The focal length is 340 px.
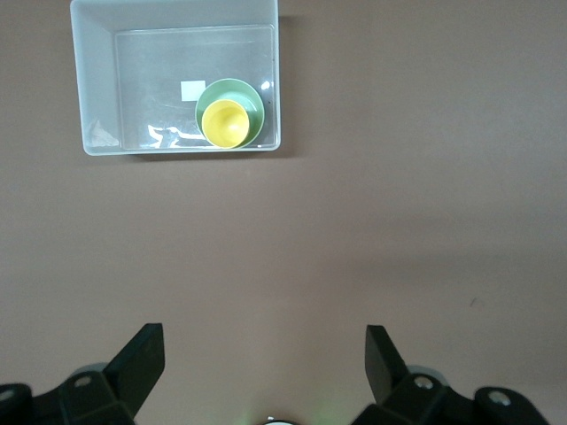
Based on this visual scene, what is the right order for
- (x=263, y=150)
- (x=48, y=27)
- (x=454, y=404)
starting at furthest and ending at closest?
1. (x=48, y=27)
2. (x=263, y=150)
3. (x=454, y=404)

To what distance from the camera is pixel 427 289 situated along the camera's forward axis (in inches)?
25.84

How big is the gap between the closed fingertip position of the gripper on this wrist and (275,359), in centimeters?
56.7

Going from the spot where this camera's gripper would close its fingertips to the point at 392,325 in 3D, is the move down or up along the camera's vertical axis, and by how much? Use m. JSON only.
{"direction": "down", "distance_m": 0.151}

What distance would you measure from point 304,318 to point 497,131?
498 mm

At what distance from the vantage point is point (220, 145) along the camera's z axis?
0.544 meters

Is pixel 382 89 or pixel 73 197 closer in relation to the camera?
pixel 382 89

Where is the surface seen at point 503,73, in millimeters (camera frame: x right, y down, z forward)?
(385, -254, 603)

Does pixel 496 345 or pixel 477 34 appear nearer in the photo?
pixel 477 34

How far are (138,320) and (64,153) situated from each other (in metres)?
0.355

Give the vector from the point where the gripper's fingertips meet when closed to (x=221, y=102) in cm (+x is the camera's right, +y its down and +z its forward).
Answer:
(-9.2, -24.2, 37.5)

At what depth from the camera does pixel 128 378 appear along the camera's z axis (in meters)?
0.118

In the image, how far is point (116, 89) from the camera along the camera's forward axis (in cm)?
63.0

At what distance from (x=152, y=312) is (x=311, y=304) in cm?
31.6

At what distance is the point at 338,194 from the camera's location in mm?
640

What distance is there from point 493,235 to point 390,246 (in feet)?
0.637

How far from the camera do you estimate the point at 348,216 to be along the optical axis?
2.115ft

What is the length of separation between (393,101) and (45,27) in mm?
647

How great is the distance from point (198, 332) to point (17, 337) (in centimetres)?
37.9

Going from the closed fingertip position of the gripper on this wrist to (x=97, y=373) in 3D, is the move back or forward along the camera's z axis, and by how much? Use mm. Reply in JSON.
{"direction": "back", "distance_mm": 53}

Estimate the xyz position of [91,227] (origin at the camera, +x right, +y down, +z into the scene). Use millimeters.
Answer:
(-379, 23, 665)

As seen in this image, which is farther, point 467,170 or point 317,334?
point 317,334

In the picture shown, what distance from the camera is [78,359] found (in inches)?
27.59

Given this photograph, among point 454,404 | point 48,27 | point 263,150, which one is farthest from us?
point 48,27

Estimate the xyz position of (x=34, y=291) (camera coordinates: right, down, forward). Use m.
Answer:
(-0.509, 0.152, 0.686)

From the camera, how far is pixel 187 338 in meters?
0.686

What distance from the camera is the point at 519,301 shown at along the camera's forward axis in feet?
2.142
